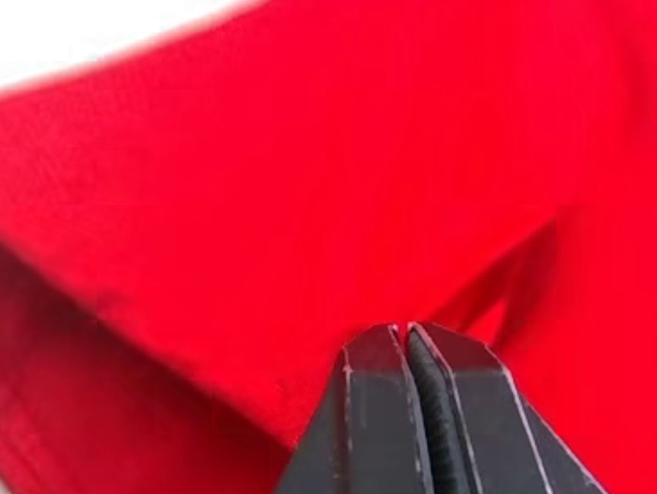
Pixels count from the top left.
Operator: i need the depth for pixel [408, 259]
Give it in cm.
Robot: 11.2
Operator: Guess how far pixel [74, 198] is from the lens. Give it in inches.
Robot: 4.3
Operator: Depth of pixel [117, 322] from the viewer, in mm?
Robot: 101
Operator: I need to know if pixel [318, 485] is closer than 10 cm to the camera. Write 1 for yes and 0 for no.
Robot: 1
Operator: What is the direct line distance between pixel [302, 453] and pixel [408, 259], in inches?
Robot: 2.0
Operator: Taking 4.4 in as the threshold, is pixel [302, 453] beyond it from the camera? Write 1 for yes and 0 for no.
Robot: 0
